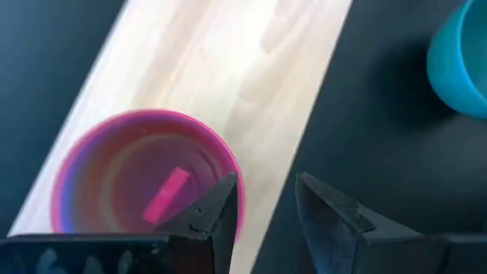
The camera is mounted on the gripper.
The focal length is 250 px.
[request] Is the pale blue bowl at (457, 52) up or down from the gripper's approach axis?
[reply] up
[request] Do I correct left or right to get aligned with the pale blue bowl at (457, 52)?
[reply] right
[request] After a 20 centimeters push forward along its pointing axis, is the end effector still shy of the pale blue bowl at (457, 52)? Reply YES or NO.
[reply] NO
